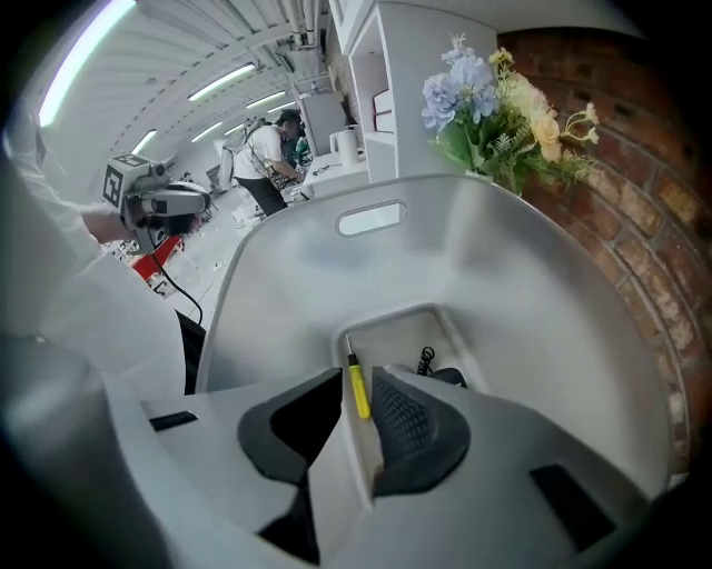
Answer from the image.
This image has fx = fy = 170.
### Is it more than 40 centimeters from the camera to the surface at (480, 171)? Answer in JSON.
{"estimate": false}

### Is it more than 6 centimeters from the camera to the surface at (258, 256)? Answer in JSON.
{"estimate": true}

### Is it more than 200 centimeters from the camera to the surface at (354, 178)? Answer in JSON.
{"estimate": false}

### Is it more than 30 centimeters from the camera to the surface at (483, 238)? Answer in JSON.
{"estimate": false}

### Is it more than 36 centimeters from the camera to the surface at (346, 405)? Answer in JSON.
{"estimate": false}

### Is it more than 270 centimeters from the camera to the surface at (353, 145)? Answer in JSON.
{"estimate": false}

